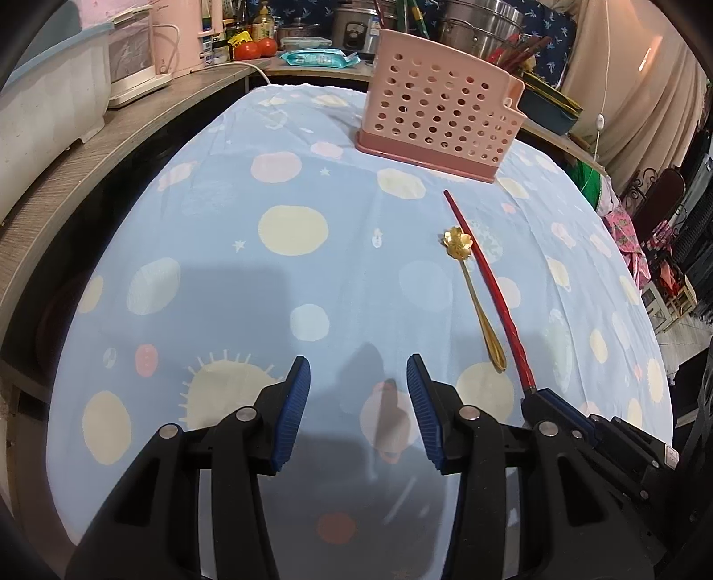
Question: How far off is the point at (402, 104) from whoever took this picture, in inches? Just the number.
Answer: 9

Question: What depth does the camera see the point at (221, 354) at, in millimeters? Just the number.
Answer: 138

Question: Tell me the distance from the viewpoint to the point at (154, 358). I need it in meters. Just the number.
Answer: 0.13

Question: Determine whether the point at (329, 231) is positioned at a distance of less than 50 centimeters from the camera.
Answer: yep

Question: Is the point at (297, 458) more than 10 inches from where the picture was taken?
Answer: nope

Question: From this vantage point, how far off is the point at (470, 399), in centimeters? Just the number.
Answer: 15

